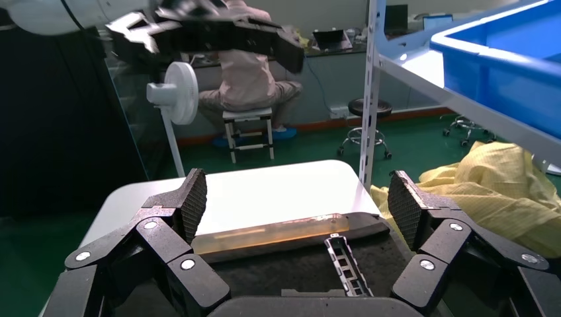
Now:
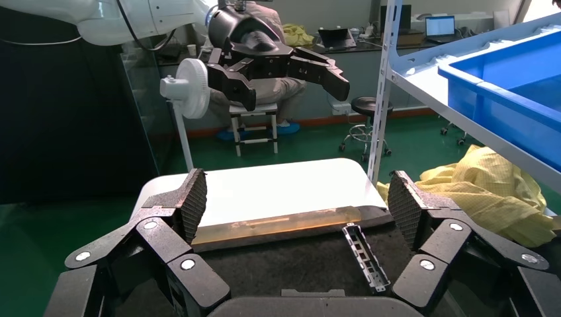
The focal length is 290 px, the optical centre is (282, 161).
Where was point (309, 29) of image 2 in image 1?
[305, 32]
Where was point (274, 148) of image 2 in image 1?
[271, 154]
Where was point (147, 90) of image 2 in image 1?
[137, 98]
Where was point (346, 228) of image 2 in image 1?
[330, 239]
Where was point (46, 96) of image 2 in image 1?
[28, 104]
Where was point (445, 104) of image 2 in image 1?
[441, 86]
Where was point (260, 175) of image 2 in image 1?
[239, 180]
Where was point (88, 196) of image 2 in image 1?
[76, 208]
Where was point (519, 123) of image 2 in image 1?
[538, 98]
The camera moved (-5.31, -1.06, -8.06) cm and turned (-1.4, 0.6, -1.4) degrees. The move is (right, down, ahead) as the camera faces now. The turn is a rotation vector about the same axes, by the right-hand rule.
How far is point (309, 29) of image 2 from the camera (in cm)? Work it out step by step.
Same point in image 1: (305, 32)
Lens distortion: small
Corrected for the turn = (305, 32) rotated by (1.4, -0.6, 1.4) degrees = (305, 24)
Parallax in y = 24 − 29 = -5 px, too small to triangulate
Depth by eye ≈ 268.5 cm
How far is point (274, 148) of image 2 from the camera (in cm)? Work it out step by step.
Same point in image 1: (271, 154)
Lens distortion: small
Corrected for the turn = (271, 154) rotated by (1.4, -0.6, 1.4) degrees = (268, 147)
Parallax in x = 268 − 274 = -6 px, too small to triangulate
Depth by eye ≈ 245.3 cm
